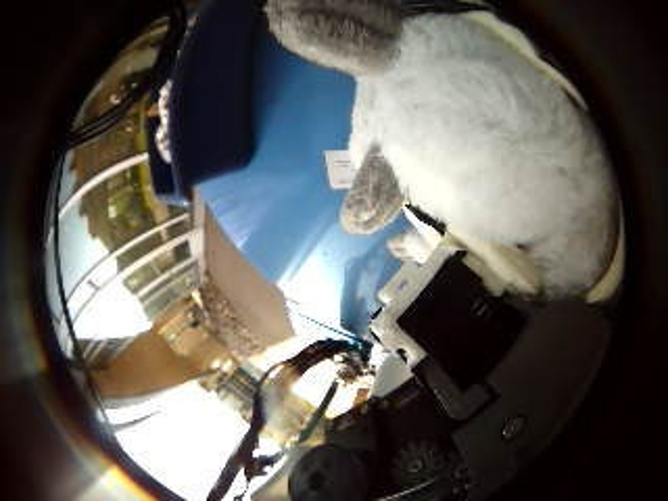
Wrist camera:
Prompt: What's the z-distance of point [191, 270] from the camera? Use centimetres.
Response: 282.6 centimetres

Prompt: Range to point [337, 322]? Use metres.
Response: 0.242 metres

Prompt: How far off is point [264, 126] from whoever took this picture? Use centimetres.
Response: 13.7 centimetres

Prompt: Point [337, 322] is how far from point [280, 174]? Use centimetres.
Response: 22.7 centimetres

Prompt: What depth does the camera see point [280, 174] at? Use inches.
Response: 6.2 inches

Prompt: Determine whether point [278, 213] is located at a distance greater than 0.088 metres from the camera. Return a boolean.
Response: True

